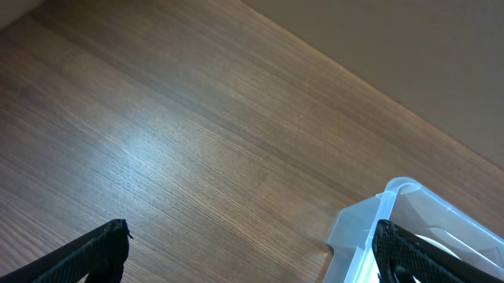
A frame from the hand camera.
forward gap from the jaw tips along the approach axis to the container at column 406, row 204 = 171 millimeters
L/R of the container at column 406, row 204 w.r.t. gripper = Right
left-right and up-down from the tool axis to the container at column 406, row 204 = 185 millimeters right, 130 millimeters down
